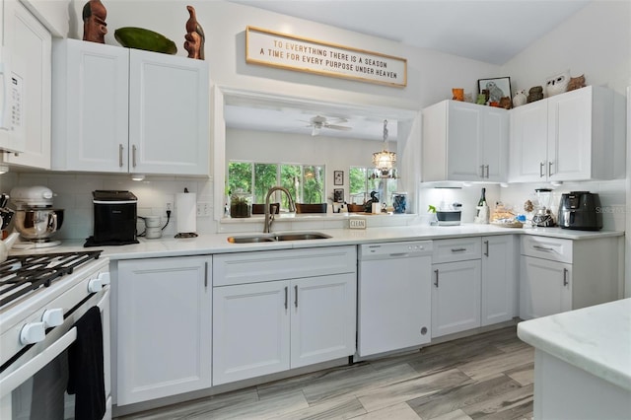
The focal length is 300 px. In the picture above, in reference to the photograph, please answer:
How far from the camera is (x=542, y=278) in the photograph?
105 inches

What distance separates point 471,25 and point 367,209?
6.94 ft

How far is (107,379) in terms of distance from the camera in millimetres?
1539

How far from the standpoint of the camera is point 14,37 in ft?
4.52

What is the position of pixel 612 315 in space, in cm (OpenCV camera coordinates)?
(72, 25, 74)

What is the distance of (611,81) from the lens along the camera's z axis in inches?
108

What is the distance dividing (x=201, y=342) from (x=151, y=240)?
0.80 meters

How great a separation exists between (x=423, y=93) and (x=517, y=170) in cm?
126

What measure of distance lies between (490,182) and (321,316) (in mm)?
2380

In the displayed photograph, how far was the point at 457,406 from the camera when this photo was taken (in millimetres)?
1781

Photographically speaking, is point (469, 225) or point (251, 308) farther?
point (469, 225)

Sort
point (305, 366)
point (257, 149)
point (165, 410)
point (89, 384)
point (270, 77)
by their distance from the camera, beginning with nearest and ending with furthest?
point (89, 384), point (165, 410), point (305, 366), point (270, 77), point (257, 149)

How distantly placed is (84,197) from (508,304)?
359 cm

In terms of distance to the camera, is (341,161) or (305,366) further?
(341,161)

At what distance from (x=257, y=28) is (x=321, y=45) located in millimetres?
569

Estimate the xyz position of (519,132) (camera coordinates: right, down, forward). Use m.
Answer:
(2.10, -0.80, 3.14)

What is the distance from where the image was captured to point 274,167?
25.2 feet

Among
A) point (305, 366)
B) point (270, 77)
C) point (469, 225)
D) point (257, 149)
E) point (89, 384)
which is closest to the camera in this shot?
point (89, 384)

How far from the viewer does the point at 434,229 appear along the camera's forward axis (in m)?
2.84

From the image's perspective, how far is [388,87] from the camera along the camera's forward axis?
3012 mm

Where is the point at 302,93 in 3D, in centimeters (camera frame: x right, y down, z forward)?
(-12, -102, 266)

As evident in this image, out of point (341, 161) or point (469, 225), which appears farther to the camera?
point (341, 161)

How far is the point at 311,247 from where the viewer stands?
2016mm
